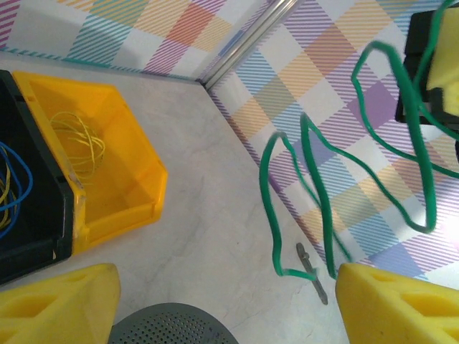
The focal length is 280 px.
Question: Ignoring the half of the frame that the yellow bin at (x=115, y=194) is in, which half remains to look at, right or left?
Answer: right

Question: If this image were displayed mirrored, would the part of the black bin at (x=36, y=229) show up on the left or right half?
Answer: right

